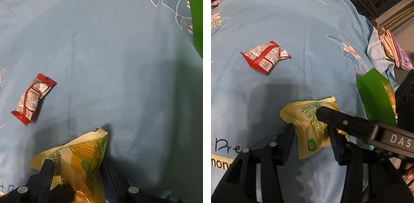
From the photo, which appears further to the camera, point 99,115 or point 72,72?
point 72,72

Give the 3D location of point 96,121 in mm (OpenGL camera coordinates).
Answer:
(-5, -19, -137)

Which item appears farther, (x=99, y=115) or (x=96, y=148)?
(x=99, y=115)

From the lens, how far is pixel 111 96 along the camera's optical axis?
0.14 meters

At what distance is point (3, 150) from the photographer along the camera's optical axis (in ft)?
0.66

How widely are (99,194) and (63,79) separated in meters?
0.15

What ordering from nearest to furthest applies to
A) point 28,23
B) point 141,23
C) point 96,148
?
point 96,148
point 141,23
point 28,23

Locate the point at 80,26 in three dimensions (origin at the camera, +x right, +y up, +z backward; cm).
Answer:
(-3.0, 13.7, -22.6)

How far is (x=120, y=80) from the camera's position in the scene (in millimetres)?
143

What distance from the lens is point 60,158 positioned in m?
0.11

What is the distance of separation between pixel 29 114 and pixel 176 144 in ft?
0.59

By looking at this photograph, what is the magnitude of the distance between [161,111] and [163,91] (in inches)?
0.71

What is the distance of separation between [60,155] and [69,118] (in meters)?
0.05

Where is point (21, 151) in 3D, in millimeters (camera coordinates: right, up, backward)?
(-118, -71, -175)

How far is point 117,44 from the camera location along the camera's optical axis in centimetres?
16.5

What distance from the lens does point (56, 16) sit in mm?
310

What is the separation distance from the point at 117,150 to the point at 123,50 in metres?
0.11

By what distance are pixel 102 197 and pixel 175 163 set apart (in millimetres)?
64

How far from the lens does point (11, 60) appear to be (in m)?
0.34

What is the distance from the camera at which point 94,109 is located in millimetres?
144

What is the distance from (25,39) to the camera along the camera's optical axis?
0.35m

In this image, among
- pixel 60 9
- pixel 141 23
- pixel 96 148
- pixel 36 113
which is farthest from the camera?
pixel 60 9

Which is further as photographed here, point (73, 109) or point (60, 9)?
point (60, 9)
